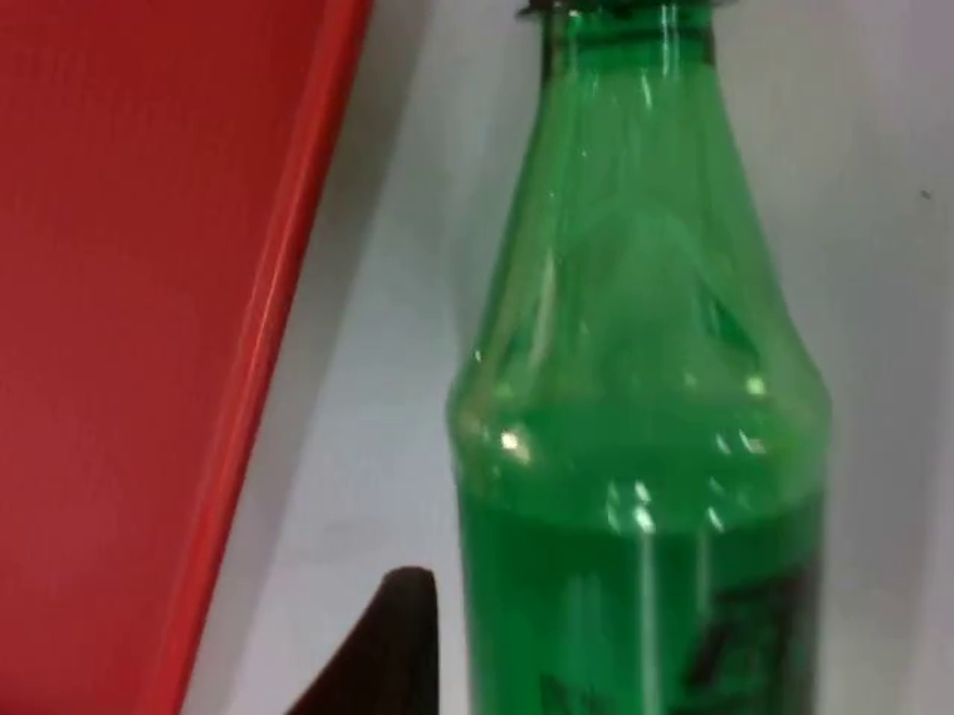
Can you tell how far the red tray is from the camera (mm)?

181 millimeters.

